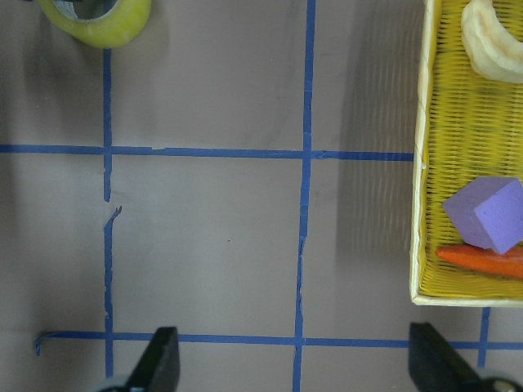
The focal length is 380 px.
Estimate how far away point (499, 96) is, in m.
0.452
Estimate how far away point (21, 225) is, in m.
0.481
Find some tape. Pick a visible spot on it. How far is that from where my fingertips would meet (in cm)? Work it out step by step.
Where the fingertips would meet: at (291, 332), depth: about 16.0 cm
Tape: at (111, 30), depth: about 41.8 cm
Ahead = object depth - fingertip depth = 41.8 - 16.0 = 25.8 cm
Right of the fingertips: about -17.9 cm
Down from the fingertips: about -24.0 cm
Total distance = sqrt(ahead^2 + right^2 + down^2) = sqrt(25.8^2 + (-17.9)^2 + (-24.0)^2) = 39.5 cm
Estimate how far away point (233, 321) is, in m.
0.489
